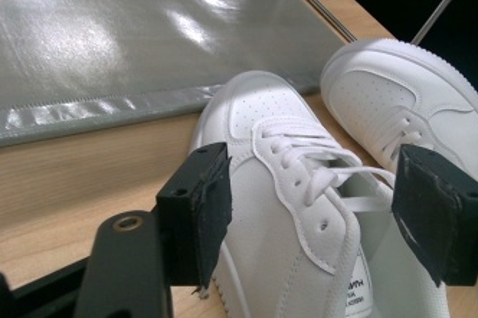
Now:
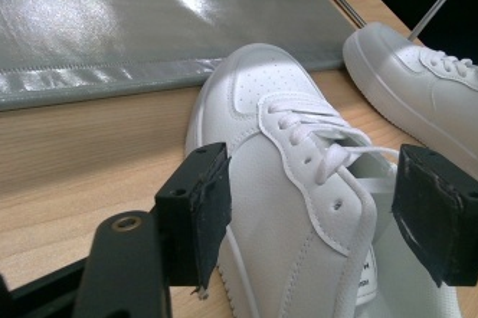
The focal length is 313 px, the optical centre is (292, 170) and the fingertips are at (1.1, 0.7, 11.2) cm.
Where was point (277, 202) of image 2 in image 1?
[270, 224]
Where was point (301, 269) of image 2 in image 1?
[292, 288]
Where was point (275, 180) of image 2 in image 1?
[268, 202]
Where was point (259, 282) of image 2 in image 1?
[255, 302]
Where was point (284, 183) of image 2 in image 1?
[276, 205]
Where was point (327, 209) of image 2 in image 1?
[314, 229]
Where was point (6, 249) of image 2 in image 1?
[16, 276]
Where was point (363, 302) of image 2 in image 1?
out of view
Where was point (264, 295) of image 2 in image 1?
[259, 314]
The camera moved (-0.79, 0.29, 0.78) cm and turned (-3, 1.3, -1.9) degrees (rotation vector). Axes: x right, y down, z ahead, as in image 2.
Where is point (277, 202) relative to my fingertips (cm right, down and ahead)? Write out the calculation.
Match in image 1: (270, 224)
Lens distortion: small
Without the rotation = (270, 224) rotated by (3, -1.3, 1.9) degrees = (262, 206)
Disparity in x = 262 − 277 = -15 px
Pixels from centre = 262 − 292 = -30 px
Depth = (focal length × move right − pixels from centre × move ahead) ÷ disparity = (313 × (-0.79) − (-30) × 0.78) ÷ (-15) = (-247.27 − (-23.4)) ÷ (-15) = -223.87 ÷ (-15) = 14.9 cm
Right of the camera = (x − centre x) × depth ÷ focal length = (277 − 292) × 14.9 ÷ 313 = -0.7 cm
Down from the camera = (y − centre y) × depth ÷ focal length = (202 − 170) × 14.9 ÷ 313 = 1.5 cm
Offset = (right, down, depth) − fingertips = (-0.7, 1.5, 14.9) − (1.1, 0.7, 11.2) = (-1.8, 0.8, 3.7) cm
Between the fingers? no
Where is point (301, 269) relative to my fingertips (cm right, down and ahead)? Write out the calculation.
Match in image 1: (292, 288)
Lens distortion: small
Without the rotation = (292, 288) rotated by (3, -1.3, 1.9) degrees = (281, 269)
Disparity in x = 281 − 301 = -20 px
Pixels from centre = 281 − 292 = -11 px
Depth = (focal length × move right − pixels from centre × move ahead) ÷ disparity = (313 × (-0.79) − (-11) × 0.78) ÷ (-20) = (-247.27 − (-8.58)) ÷ (-20) = -238.69 ÷ (-20) = 11.9 cm
Right of the camera = (x − centre x) × depth ÷ focal length = (301 − 292) × 11.9 ÷ 313 = 0.3 cm
Down from the camera = (y − centre y) × depth ÷ focal length = (269 − 170) × 11.9 ÷ 313 = 3.8 cm
Offset = (right, down, depth) − fingertips = (0.3, 3.8, 11.9) − (1.1, 0.7, 11.2) = (-0.8, 3.1, 0.7) cm
Between the fingers? no
